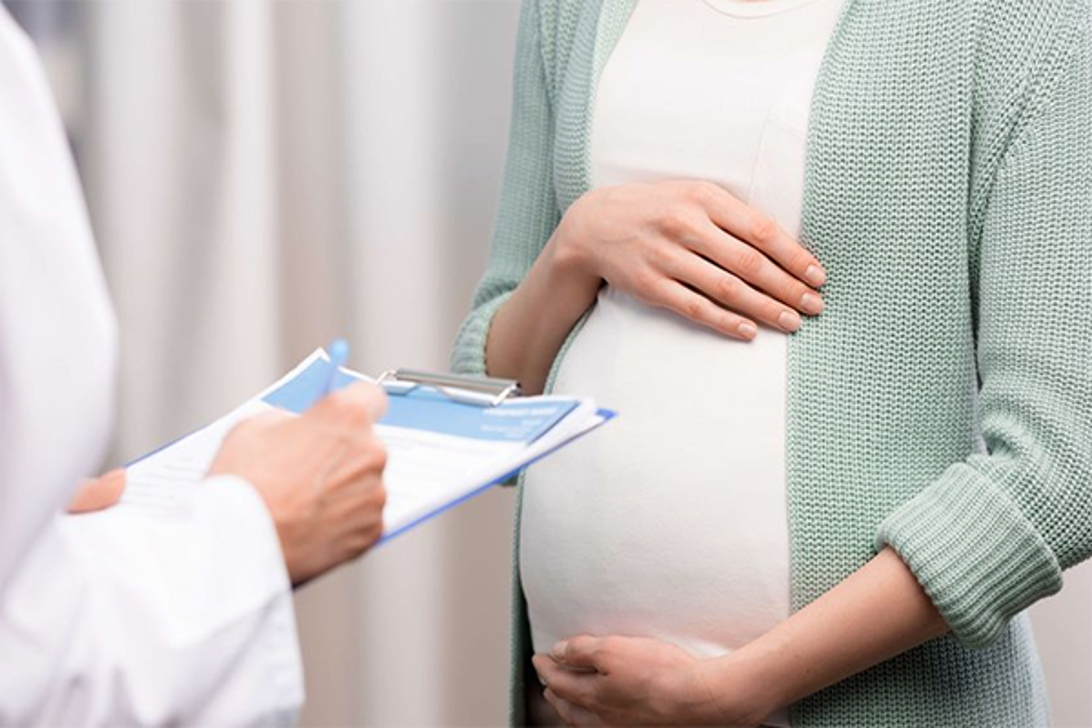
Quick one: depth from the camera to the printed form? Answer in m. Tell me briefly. That's 1.24 meters.
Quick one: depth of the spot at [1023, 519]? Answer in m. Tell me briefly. That's 1.31 meters.
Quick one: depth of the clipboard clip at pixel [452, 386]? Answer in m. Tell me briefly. That's 1.27 meters.
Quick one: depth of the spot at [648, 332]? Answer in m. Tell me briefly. That's 1.41 meters.
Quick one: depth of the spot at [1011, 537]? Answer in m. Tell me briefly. That's 1.30 meters.
